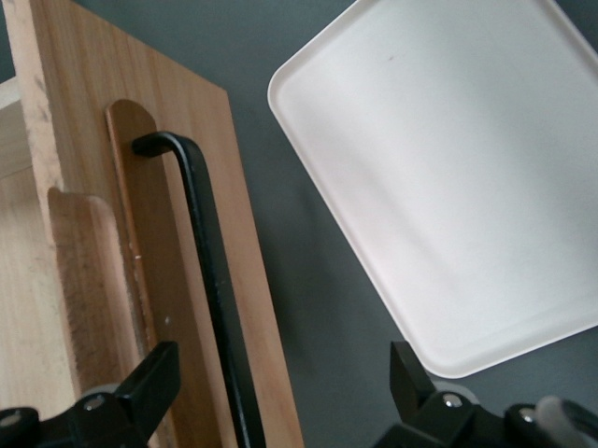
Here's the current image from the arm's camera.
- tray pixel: (448, 177)
